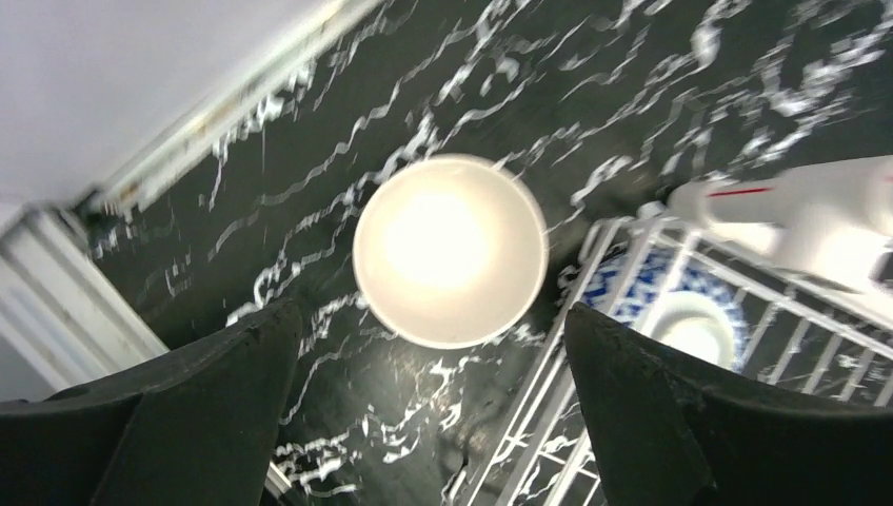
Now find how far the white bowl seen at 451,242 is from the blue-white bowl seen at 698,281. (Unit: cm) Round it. 16 centimeters
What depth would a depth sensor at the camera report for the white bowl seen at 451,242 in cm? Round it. 32 centimeters or so.
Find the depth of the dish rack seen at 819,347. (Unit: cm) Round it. Around 37 centimeters.
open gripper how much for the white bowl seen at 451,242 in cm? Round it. Something like 11 centimeters.
